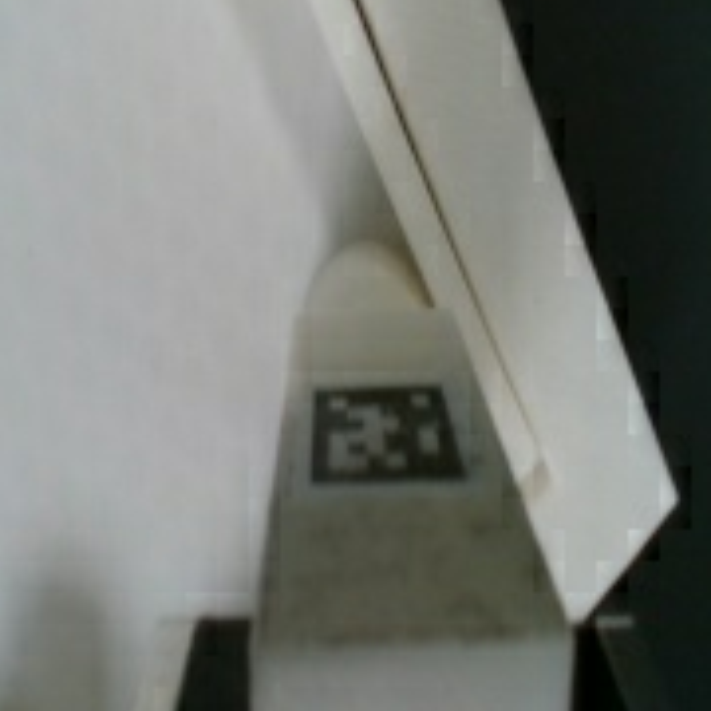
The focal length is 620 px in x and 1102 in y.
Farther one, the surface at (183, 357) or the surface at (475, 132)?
The surface at (183, 357).
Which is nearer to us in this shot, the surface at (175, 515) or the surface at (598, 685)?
The surface at (598, 685).
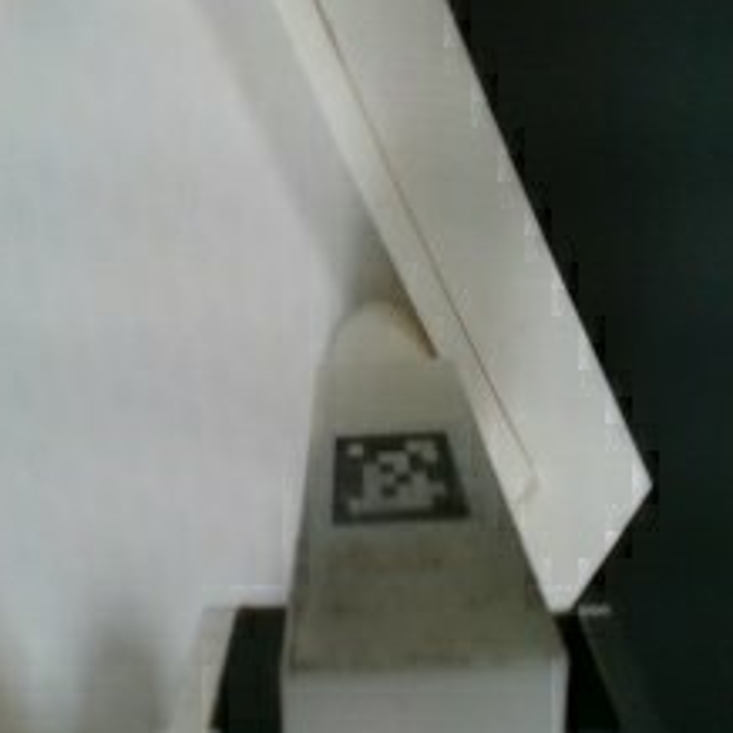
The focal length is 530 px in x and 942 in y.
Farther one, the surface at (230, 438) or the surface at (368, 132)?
The surface at (230, 438).
